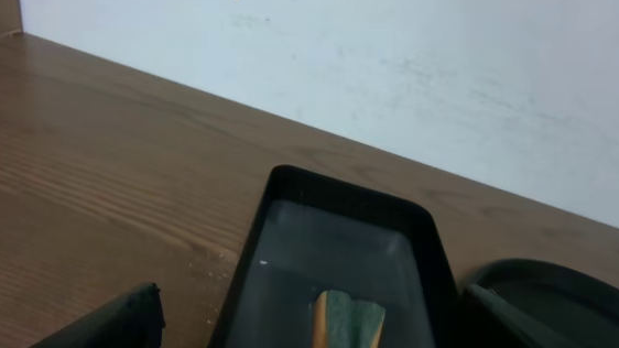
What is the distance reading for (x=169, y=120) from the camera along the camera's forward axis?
496mm

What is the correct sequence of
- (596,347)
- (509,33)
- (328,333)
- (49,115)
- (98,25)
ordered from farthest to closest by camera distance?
(98,25)
(509,33)
(49,115)
(596,347)
(328,333)

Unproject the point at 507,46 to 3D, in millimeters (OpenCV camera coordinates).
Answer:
(287, -185, 518)

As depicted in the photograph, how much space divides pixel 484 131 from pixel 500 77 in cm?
8.9

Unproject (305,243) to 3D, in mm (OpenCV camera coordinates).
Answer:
(-4, 71, 365)

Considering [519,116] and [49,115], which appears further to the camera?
[519,116]

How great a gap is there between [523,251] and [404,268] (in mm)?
210

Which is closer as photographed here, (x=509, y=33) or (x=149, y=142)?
(x=149, y=142)

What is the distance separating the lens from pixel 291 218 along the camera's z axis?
15.39 inches

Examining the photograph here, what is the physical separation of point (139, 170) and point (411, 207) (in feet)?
0.989

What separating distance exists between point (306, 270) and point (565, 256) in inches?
15.62

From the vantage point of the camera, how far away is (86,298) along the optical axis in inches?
9.83

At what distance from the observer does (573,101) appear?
1.799 ft

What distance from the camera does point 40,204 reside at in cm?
30.9

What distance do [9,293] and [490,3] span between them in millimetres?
608

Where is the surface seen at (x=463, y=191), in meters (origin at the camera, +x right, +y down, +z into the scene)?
(0.249, 0.028, 0.579)

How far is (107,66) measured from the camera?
584 millimetres

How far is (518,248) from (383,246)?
0.707 ft

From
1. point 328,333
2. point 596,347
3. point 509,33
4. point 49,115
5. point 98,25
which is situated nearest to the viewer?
point 328,333

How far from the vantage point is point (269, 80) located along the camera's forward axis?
586 millimetres

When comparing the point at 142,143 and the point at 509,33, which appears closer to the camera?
the point at 142,143

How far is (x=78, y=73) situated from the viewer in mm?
537

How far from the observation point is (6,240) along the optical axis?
271 mm
